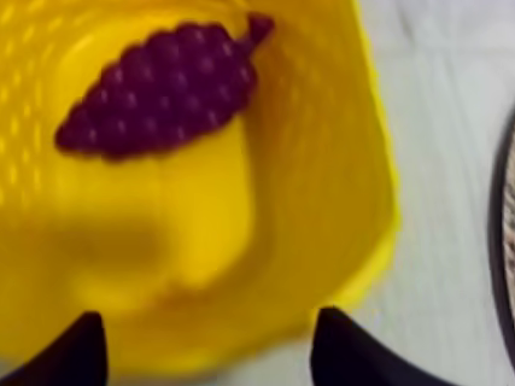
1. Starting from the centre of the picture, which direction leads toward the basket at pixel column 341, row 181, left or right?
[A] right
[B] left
[A] right
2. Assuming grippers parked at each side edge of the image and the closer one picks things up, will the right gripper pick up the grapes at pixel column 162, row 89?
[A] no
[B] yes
[A] no
